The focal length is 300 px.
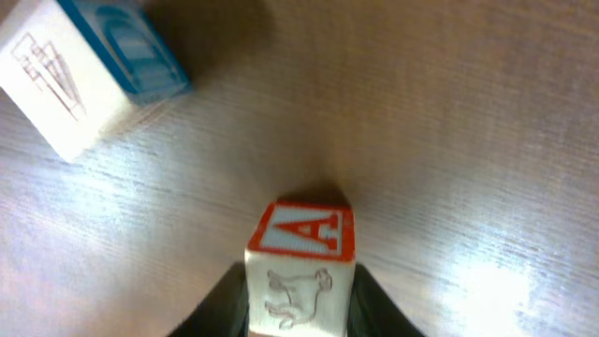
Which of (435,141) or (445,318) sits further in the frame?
(445,318)

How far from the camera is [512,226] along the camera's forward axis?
96mm

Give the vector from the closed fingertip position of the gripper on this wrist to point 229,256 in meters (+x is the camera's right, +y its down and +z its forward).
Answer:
(-0.027, 0.001, 0.027)

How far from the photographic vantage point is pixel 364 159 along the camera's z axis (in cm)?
9.8

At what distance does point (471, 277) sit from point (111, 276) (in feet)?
0.496

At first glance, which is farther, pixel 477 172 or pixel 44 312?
pixel 44 312

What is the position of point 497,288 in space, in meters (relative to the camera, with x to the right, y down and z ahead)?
(0.070, 0.042, 0.104)

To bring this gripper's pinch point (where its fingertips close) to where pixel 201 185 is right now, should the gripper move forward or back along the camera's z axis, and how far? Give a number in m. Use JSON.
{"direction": "forward", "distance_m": 0.018}

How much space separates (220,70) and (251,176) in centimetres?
3.7

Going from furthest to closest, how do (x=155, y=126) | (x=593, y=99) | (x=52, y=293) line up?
(x=52, y=293) → (x=155, y=126) → (x=593, y=99)

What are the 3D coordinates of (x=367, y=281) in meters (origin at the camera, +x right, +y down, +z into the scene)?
(0.018, 0.030, 0.079)

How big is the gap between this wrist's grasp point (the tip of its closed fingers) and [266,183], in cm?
3.4

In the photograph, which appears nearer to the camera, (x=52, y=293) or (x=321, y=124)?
(x=321, y=124)

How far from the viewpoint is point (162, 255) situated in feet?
0.423

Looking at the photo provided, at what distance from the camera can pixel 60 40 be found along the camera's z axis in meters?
0.070

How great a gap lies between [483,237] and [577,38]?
2.39 inches

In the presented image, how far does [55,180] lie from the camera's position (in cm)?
12.6

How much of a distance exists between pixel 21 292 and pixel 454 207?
0.692ft

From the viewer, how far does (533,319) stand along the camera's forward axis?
106 millimetres

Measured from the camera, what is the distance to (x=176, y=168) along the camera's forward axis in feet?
0.369

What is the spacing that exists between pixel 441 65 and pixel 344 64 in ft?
0.087

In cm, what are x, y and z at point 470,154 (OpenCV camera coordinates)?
(5.2, -0.4, 9.1)

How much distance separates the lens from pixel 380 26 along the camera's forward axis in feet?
0.274

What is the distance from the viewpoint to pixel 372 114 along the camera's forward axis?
0.302 feet

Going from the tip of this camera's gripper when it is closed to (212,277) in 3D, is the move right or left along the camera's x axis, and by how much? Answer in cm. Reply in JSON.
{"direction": "left", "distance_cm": 3.5}

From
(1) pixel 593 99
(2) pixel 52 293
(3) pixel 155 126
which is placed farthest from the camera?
(2) pixel 52 293

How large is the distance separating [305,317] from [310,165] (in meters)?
0.046
